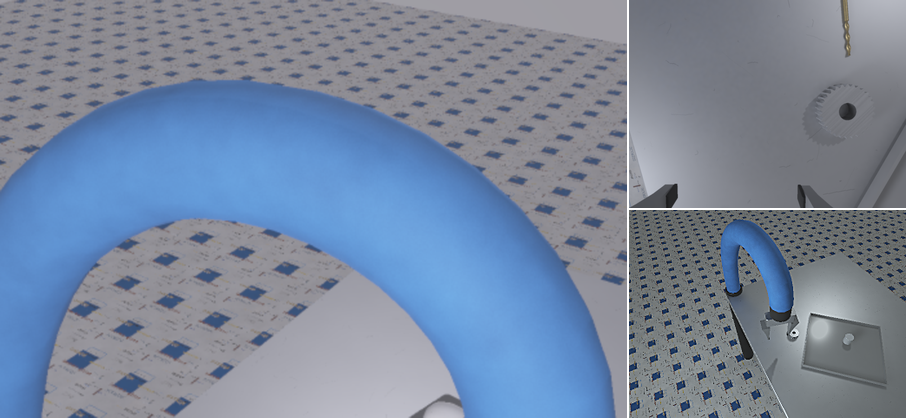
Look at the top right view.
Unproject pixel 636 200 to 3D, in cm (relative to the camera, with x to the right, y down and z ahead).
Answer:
(-52.0, 38.0, 105.4)

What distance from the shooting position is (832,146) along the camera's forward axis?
24.5 cm

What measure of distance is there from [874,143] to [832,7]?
124 millimetres

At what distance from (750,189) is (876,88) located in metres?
0.14

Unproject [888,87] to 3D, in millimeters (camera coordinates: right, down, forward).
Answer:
(106, -14, 243)

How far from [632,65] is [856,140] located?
0.682ft

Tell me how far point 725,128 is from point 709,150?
2.5 cm

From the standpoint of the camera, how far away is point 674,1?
0.753ft

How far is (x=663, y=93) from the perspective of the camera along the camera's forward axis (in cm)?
23.6

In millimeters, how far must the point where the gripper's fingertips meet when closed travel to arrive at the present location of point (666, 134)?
110

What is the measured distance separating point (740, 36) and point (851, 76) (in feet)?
0.33

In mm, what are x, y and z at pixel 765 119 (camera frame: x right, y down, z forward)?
(-2, 13, 241)

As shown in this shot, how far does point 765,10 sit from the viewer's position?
0.23 meters

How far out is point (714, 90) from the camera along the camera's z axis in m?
0.24

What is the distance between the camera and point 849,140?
0.25 metres

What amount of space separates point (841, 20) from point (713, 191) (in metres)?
0.19

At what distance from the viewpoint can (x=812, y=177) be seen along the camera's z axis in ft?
0.81

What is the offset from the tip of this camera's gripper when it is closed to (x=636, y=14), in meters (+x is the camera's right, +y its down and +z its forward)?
(-0.095, -0.129, 0.069)

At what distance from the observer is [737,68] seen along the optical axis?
0.775 feet

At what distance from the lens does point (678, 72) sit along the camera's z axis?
0.23 meters
